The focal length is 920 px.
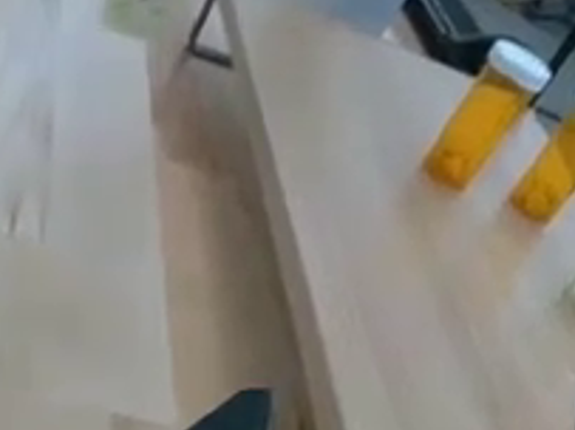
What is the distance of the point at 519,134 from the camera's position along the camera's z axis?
1.616 ft

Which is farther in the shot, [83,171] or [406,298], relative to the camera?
[83,171]

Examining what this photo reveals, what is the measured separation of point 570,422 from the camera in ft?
0.961

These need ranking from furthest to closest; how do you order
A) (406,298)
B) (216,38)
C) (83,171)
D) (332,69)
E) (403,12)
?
1. (403,12)
2. (216,38)
3. (332,69)
4. (83,171)
5. (406,298)

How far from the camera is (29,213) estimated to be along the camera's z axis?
0.330 metres

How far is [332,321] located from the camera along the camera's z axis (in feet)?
0.912

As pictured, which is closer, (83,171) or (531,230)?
(83,171)

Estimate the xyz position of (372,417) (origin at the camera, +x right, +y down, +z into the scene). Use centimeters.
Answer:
(2.4, 5.6, 25.0)

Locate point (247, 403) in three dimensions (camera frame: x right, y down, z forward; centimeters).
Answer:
(-0.4, 2.1, 9.9)

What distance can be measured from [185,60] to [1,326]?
0.775ft

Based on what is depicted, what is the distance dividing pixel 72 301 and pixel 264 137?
10.2 cm

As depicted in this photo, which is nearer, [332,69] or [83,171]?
[83,171]

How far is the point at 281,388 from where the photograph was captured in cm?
31.5

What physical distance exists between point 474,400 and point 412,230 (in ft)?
0.290

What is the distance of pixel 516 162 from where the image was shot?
18.09 inches

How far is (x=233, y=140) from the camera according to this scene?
443 millimetres

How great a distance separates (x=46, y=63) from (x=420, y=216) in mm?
183

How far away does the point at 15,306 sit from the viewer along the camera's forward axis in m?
0.290

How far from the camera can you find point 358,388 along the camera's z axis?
10.17 inches

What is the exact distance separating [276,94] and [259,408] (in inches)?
11.97

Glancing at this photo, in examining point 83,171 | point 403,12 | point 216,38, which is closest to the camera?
point 83,171

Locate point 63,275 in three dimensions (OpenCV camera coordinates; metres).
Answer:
(-0.074, 0.021, 0.311)

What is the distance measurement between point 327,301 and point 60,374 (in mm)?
83
